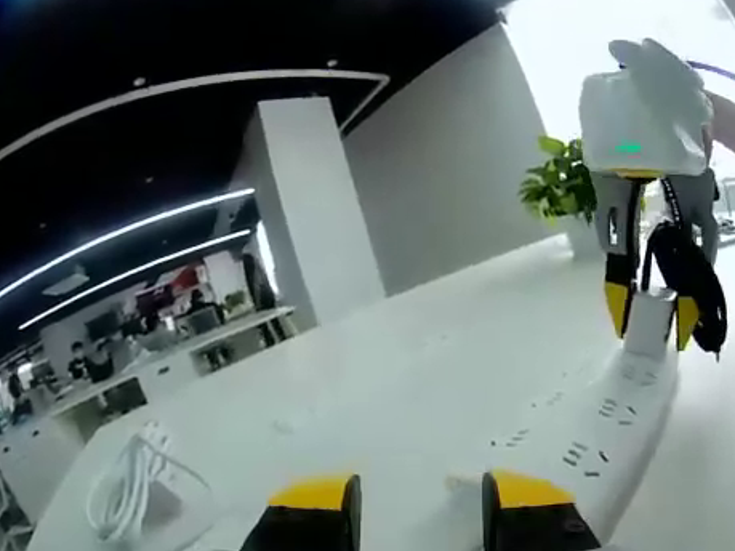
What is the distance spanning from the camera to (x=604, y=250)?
7.90 inches

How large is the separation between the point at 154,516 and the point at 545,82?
2872 mm

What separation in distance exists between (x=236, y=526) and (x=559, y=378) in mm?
270

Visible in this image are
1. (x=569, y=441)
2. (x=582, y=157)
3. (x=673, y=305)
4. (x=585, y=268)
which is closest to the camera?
(x=569, y=441)

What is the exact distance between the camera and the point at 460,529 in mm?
138

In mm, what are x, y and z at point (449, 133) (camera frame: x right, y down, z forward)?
(686, -1287, 2792)

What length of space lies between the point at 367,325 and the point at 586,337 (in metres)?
0.513

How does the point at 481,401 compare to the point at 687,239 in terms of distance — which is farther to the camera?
the point at 481,401

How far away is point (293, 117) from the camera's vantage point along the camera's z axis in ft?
8.969

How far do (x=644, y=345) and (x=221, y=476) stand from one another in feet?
1.277

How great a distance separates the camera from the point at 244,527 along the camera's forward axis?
0.606 ft

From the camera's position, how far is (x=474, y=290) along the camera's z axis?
78.6 cm

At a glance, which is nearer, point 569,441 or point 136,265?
point 569,441

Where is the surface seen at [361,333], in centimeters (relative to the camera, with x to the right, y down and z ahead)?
(-1.4, 12.3, 71.0)

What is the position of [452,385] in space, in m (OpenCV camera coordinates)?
(0.086, 0.112, 0.326)

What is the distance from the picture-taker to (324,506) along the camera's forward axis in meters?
0.079

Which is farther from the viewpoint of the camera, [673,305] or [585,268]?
[585,268]

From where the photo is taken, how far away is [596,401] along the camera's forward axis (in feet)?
0.529

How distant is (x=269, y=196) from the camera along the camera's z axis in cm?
279.3

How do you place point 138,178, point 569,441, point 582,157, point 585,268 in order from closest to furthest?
point 569,441
point 585,268
point 582,157
point 138,178

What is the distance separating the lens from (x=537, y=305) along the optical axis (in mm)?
500

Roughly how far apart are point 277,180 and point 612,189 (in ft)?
8.852

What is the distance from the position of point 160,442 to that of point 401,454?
292 mm
